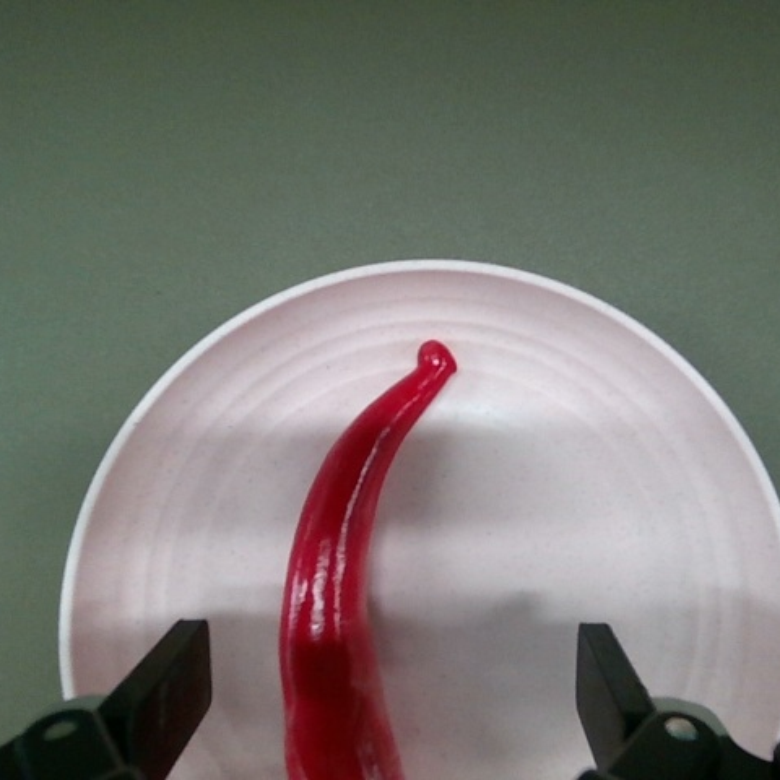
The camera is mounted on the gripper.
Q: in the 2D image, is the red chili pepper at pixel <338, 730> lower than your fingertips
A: yes
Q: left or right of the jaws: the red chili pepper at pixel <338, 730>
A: left
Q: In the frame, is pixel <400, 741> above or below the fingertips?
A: below
